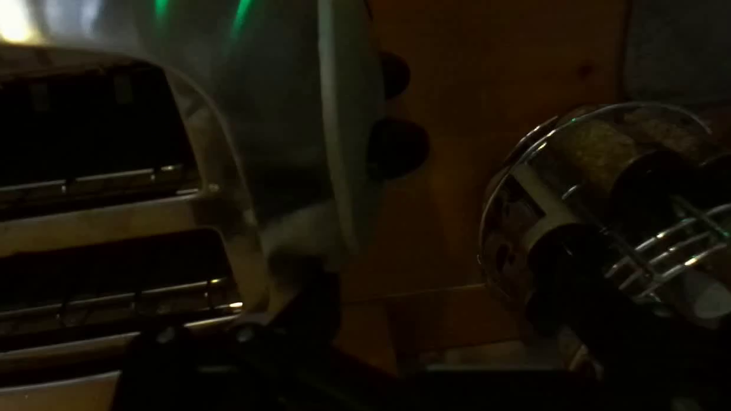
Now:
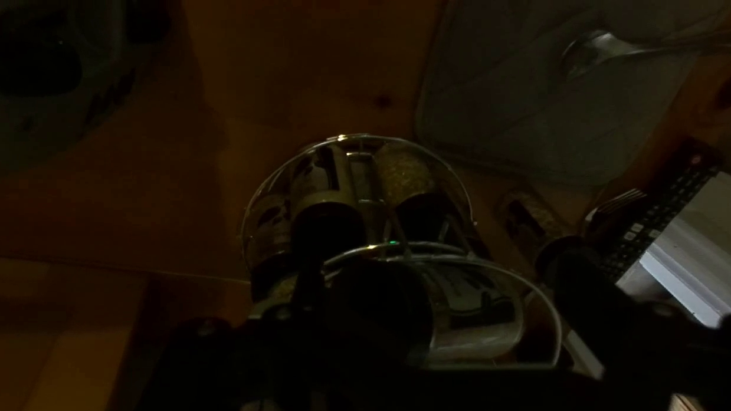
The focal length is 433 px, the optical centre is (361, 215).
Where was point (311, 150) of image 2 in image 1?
[520, 144]
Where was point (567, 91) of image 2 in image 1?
out of view
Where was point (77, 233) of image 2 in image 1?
hidden
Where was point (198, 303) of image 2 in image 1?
[429, 317]
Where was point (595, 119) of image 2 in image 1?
out of view
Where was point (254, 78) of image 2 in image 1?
[454, 95]
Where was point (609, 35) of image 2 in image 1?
out of view
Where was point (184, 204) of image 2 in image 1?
[406, 230]
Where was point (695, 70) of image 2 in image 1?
out of view
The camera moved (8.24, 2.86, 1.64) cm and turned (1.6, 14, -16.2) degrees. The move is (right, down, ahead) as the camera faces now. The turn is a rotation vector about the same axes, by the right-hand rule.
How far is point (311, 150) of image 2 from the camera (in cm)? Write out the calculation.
In image 1: (520, 144)
Lens distortion: small
Corrected for the turn = (520, 144) rotated by (-1.6, -14, 16.2) degrees = (419, 190)
Parallax in x = 419 - 311 = 108 px
Pixels from centre = 419 - 361 = 58 px
Depth = (focal length × move right - pixels from centre × move ahead) / parallax = (433 × 8.24 - 58 × 1.64) / 108 = (3567.92 - 95.12) / 108 = 3472.8 / 108 = 32.2 cm
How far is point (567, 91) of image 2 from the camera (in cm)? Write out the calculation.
In image 1: out of view, so can't triangulate
Depth ≈ 32.5 cm
